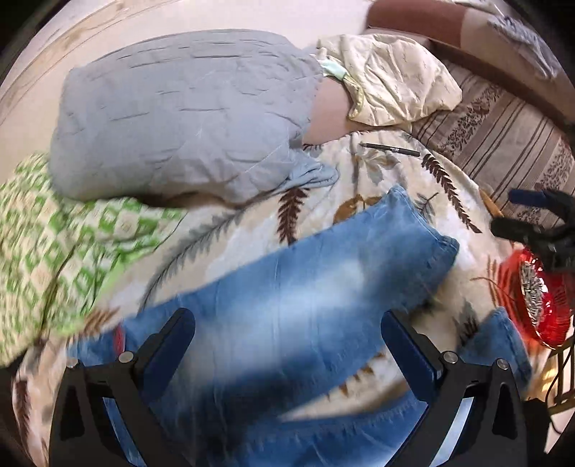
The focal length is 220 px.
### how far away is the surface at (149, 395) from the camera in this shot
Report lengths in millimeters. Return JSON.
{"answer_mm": 55}

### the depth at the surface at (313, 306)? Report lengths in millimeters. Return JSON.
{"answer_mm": 237}

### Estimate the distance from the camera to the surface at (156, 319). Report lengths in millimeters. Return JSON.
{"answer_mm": 235}

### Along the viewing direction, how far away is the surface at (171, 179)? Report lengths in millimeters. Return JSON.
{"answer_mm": 295}

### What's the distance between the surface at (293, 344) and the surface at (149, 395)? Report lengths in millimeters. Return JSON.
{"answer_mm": 175}

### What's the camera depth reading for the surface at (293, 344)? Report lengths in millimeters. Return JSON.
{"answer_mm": 213}

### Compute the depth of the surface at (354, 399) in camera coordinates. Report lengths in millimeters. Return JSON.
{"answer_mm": 182}

